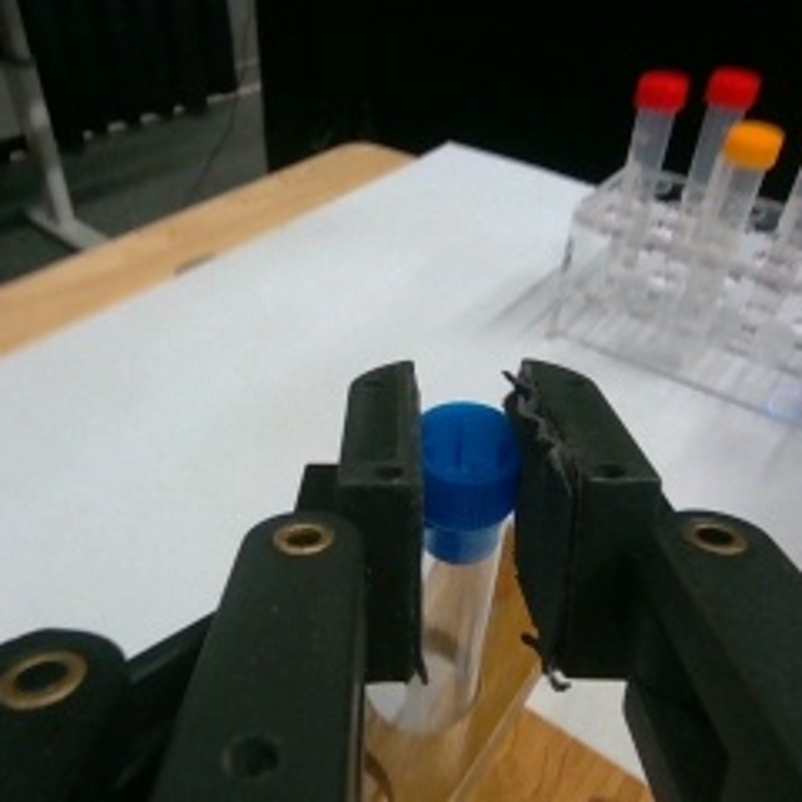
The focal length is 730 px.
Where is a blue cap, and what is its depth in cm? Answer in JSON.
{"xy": [469, 442], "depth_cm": 9.3}
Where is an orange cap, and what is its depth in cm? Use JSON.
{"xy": [753, 138], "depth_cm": 29.2}
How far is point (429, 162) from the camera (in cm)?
57.2
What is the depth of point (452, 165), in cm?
56.9
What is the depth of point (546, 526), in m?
0.083
